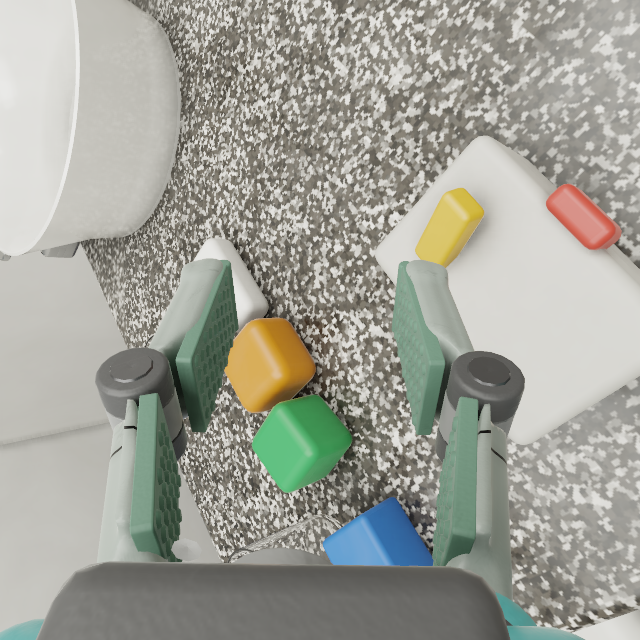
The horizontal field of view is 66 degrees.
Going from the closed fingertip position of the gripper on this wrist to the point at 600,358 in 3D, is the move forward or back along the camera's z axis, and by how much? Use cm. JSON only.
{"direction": "forward", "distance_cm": 10.0}

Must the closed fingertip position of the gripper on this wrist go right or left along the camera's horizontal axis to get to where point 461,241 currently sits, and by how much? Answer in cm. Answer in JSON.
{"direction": "right", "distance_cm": 7.8}

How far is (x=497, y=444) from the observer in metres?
0.095

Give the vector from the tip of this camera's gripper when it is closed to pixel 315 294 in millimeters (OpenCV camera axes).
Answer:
(-2, -24, 315)

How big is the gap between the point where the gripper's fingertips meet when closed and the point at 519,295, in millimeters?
164

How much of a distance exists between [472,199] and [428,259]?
1.71 inches

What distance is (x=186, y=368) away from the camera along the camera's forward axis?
0.107 meters

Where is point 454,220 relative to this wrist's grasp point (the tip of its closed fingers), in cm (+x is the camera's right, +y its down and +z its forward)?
(7.2, -5.2, 11.8)

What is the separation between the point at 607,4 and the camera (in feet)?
0.957

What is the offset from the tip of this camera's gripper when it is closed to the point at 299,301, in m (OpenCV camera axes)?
(-0.018, -0.018, 0.328)

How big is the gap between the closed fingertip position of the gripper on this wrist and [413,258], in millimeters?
177

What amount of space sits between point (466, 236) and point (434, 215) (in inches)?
0.81

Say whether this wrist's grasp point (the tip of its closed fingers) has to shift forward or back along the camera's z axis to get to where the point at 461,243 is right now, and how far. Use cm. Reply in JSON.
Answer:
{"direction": "forward", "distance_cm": 13.1}

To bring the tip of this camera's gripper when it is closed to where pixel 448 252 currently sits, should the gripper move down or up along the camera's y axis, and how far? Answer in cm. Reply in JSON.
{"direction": "up", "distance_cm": 3.8}

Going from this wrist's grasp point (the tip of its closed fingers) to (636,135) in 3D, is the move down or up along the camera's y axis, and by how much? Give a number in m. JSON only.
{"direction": "up", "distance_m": 0.108}

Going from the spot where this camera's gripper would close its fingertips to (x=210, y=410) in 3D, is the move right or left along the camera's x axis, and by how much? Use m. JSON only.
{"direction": "left", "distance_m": 0.025}

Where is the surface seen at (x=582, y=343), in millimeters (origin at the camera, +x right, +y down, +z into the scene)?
(129, 12, 241)

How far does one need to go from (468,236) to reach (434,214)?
0.072 feet

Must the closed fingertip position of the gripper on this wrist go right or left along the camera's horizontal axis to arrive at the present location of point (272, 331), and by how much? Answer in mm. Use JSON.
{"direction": "left", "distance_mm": 41}

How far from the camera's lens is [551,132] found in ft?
1.033
